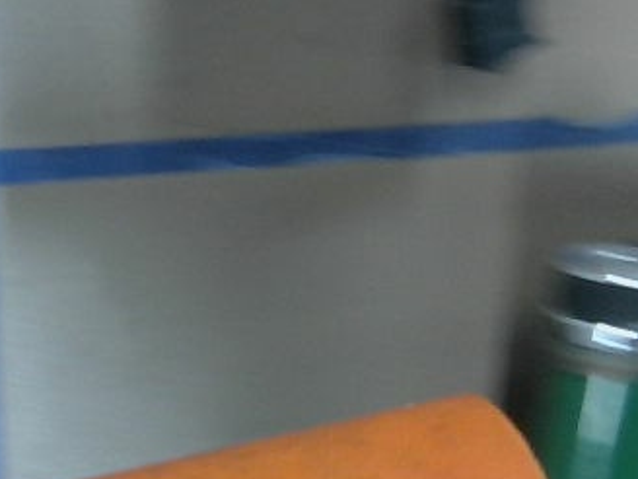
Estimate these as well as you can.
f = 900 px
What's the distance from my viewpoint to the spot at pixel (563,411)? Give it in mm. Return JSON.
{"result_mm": 256}
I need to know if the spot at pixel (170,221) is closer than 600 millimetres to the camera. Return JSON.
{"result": true}
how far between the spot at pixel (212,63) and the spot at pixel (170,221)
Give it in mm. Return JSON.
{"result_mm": 49}
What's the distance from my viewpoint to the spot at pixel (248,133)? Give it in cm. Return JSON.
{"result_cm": 27.0}
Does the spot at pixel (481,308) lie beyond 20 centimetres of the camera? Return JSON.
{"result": true}
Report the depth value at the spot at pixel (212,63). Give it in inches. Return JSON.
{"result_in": 10.4}
